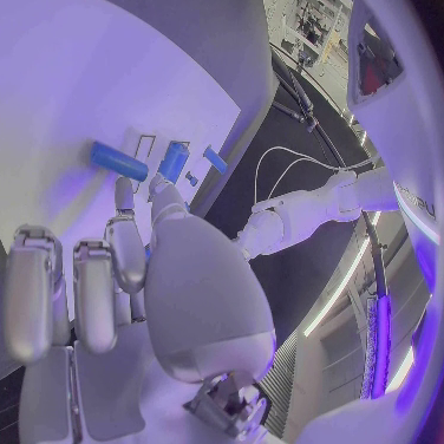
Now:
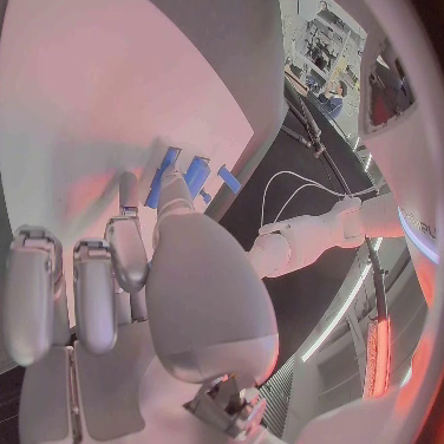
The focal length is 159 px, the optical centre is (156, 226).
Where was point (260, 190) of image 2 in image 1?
[252, 167]
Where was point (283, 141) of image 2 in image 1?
[275, 116]
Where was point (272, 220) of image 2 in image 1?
[265, 196]
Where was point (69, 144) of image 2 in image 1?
[42, 151]
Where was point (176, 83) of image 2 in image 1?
[144, 73]
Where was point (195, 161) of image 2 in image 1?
[172, 146]
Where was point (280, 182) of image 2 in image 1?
[272, 158]
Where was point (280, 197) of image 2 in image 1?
[273, 174]
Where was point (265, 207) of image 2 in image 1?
[257, 184]
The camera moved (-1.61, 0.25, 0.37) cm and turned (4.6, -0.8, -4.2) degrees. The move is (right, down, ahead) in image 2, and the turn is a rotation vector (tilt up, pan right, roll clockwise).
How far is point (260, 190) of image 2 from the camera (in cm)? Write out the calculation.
Match in image 1: (252, 167)
Lens distortion: too large to triangulate
Estimated depth: about 63.5 cm
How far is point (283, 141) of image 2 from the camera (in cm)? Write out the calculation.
Match in image 1: (275, 116)
Lens distortion: too large to triangulate
Estimated depth: about 54.0 cm
